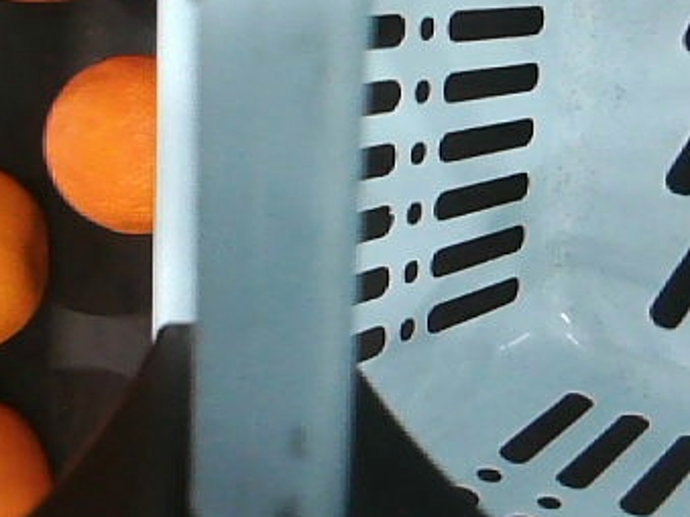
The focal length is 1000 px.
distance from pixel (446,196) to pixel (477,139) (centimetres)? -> Roughly 1.9 centimetres.
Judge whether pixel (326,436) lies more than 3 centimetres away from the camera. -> Yes
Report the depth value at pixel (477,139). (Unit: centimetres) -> Its depth is about 29.3 centimetres.
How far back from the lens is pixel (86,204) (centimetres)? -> Its depth is about 38.1 centimetres.
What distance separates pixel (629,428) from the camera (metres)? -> Roughly 0.295 metres from the viewpoint.
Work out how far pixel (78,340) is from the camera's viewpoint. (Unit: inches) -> Estimated at 19.5 inches.
